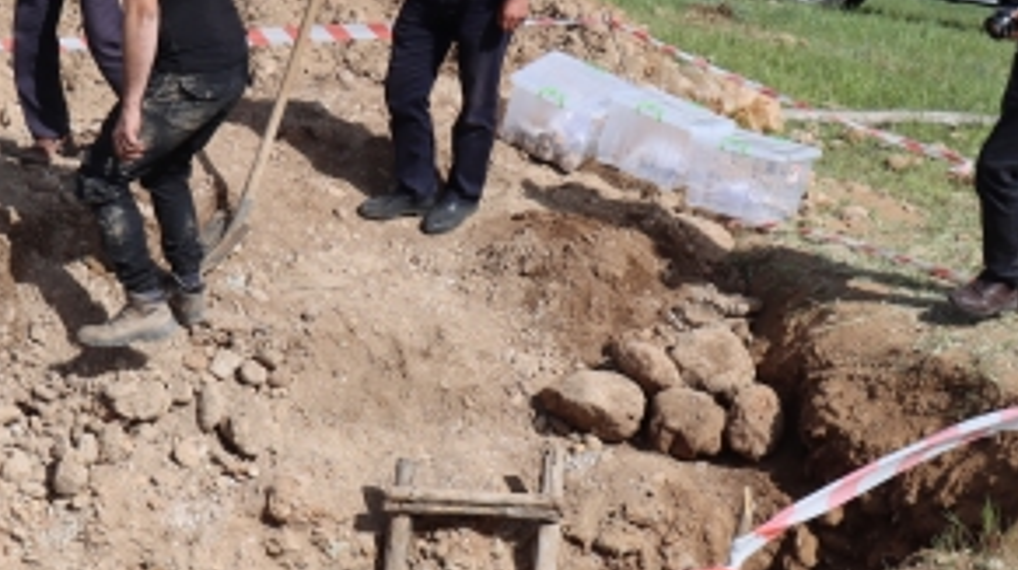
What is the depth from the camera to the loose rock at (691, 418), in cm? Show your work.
Edge pixels: (647, 423), (725, 423)
True size parallel to the image plane ≈ 29.3 cm
Size in the image = 725 - 647 = 78 px
Focal length ≈ 1660 px
Distance from the camera = focal length · true size / size in the image = 1660 · 29.3 / 78 = 623.6 cm
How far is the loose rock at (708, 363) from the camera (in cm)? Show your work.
Edge pixels: (673, 359), (753, 359)
True size parallel to the image plane ≈ 30.6 cm
Size in the image = 753 - 673 = 80 px
Distance from the camera = focal length · true size / size in the image = 1660 · 30.6 / 80 = 635.0 cm
